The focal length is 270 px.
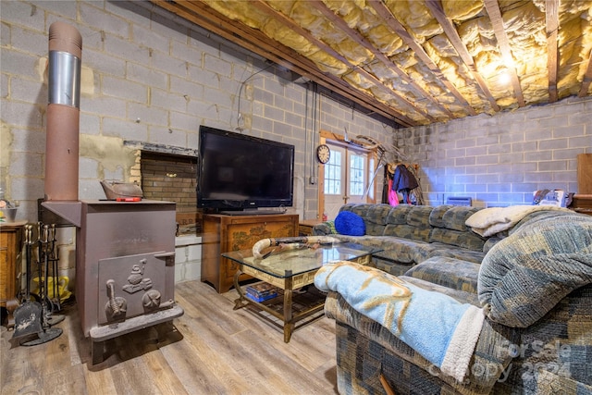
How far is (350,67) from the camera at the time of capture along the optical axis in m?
3.36

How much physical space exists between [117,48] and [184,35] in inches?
26.7

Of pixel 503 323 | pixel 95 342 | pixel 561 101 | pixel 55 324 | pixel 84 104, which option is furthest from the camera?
pixel 561 101

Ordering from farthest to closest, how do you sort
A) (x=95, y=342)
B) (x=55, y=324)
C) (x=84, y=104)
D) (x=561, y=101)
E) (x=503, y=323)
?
(x=561, y=101)
(x=84, y=104)
(x=55, y=324)
(x=95, y=342)
(x=503, y=323)

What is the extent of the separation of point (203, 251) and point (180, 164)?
1.02 metres

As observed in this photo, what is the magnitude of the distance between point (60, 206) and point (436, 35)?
3448mm

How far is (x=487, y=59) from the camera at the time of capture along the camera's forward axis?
10.2 feet

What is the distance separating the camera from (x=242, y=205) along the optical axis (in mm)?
2926

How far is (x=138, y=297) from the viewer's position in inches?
62.8

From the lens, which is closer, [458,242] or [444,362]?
[444,362]

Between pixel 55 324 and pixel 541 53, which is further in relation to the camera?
pixel 541 53

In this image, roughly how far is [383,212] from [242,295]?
1.95 meters

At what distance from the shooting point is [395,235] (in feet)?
10.1

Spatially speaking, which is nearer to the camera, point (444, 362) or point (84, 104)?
point (444, 362)

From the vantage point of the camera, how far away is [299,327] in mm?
1869

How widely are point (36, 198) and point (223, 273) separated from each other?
1.56 meters

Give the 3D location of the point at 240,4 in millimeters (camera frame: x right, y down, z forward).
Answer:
(-496, -1714, 2350)

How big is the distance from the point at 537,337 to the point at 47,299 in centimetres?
259

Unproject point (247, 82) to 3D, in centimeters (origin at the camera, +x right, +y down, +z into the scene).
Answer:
(-60, -142, 329)

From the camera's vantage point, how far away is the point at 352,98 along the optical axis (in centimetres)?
438

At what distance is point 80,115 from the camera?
2.20 metres

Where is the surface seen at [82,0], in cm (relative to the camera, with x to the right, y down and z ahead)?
(-176, -163, 219)

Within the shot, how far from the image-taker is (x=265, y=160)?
3143 millimetres
